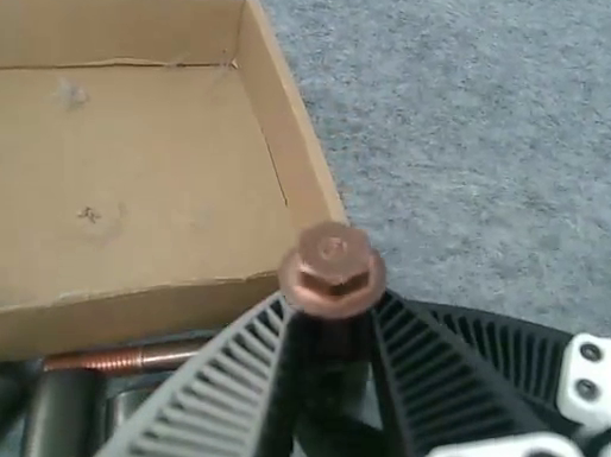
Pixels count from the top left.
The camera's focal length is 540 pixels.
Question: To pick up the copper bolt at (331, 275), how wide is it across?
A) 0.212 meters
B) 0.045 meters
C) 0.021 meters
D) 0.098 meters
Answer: C)

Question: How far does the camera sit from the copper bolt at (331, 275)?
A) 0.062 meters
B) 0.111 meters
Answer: B)

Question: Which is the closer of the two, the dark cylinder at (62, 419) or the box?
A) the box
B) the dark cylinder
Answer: B)

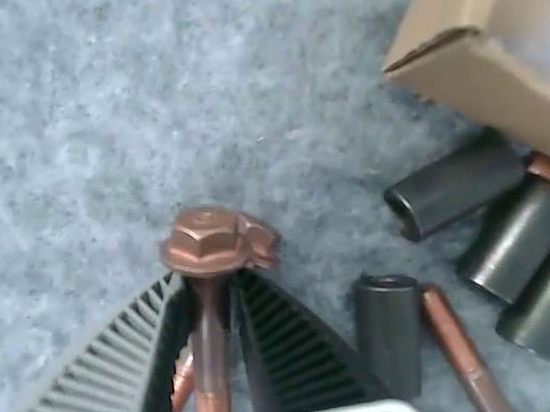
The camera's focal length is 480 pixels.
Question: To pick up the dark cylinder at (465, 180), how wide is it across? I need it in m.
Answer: 0.015 meters.

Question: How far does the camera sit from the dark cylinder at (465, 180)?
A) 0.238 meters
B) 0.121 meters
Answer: B)

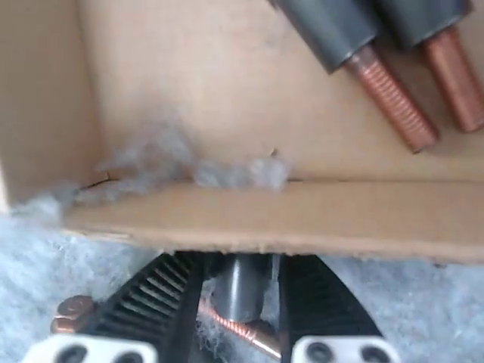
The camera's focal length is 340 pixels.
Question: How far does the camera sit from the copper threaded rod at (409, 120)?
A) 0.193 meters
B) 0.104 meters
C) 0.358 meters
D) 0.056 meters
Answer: B)

